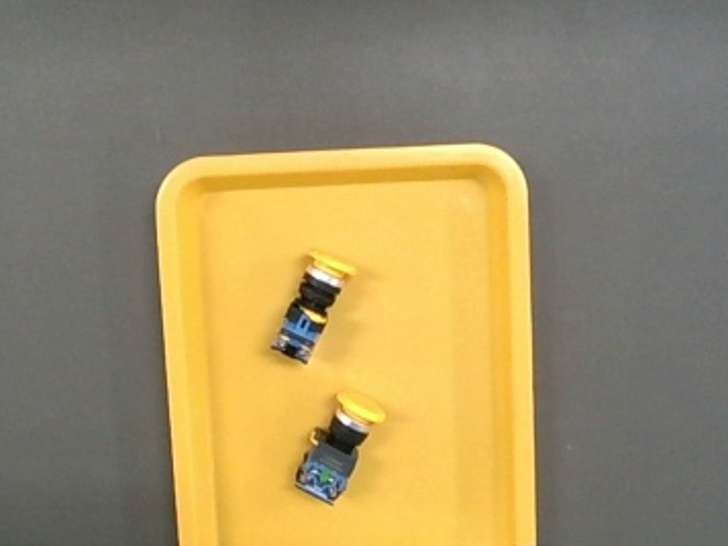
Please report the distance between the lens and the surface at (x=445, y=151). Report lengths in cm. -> About 56.9 cm.
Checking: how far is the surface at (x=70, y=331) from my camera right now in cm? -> About 59.2 cm.
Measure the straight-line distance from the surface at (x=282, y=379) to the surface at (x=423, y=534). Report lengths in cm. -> About 16.3 cm.
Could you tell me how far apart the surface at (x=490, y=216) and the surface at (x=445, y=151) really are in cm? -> About 6.3 cm.
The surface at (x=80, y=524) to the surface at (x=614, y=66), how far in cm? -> About 53.6 cm.
